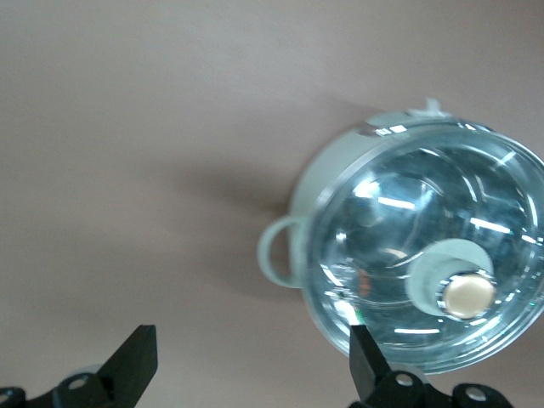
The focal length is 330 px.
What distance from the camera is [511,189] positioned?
29.1 centimetres

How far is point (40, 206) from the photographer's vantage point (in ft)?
1.322

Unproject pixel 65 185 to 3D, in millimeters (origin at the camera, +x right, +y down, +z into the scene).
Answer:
(-254, -27, 397)

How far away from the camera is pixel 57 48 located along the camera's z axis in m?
0.358

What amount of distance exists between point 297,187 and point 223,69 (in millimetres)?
160

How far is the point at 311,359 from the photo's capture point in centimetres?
47.3

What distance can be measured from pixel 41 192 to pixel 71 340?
21.0 centimetres

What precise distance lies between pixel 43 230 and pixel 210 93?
272mm

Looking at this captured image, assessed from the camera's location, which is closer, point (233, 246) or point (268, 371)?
point (233, 246)

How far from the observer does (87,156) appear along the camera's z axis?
0.389 m

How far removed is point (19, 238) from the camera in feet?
1.355

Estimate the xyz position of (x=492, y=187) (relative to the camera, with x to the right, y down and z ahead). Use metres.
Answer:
(0.199, -0.019, 0.298)

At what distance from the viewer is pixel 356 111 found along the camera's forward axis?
0.384 m

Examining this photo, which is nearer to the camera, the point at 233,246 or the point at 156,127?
the point at 156,127

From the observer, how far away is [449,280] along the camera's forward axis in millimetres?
230

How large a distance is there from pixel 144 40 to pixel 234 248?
26.1 centimetres

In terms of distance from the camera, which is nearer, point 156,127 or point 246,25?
point 246,25

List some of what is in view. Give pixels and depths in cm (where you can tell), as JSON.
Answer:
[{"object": "knob", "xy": [467, 295], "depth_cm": 23.1}, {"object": "lidded pot", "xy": [409, 229]}]
